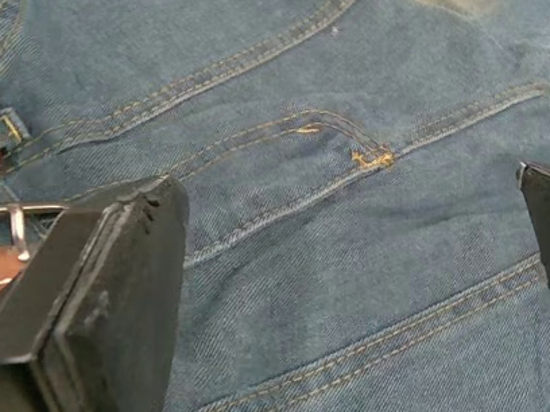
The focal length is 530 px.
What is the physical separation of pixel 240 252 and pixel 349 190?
54mm

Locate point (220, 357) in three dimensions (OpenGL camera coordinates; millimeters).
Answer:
(-17, -49, -179)

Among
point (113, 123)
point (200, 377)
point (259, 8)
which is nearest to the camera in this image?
point (200, 377)

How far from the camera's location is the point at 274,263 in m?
0.198

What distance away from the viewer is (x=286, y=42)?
0.261 metres

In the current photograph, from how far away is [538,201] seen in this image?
9.5 centimetres

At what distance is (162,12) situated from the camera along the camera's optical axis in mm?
255

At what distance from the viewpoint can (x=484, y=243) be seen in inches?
8.78

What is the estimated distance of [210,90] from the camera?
0.778 feet

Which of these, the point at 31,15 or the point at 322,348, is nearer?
the point at 322,348

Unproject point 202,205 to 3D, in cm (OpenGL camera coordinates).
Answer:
(-2.7, 0.1, -20.4)

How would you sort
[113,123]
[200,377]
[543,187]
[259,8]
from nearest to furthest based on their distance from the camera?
[543,187] < [200,377] < [113,123] < [259,8]

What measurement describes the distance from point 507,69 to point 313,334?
7.33 inches

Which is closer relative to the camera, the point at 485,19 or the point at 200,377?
the point at 200,377

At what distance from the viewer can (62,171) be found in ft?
0.653

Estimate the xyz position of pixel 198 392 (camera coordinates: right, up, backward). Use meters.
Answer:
(-0.023, -0.057, -0.172)

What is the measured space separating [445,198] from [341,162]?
0.161 ft

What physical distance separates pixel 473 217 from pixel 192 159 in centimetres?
12.3

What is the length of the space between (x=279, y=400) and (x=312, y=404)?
0.037 feet

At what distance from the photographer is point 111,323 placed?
6.7 cm

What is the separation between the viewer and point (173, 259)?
0.094m
